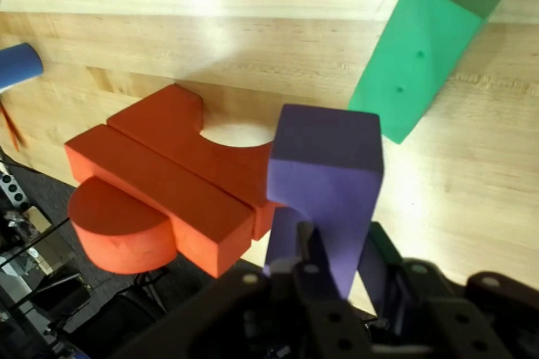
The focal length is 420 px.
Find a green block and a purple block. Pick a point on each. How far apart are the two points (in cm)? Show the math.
Green block: at (420, 62), depth: about 19.6 cm
Purple block: at (326, 170), depth: about 14.5 cm
Offset in the image plane: about 7.5 cm
Depth offset = 19.6 - 14.5 = 5.1 cm
Straight-line distance = sqrt(offset in the image plane^2 + depth offset^2) = sqrt(7.5^2 + 5.1^2) = 9.1 cm
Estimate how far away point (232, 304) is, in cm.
10.6
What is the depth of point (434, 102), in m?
0.238
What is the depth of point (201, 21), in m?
0.303
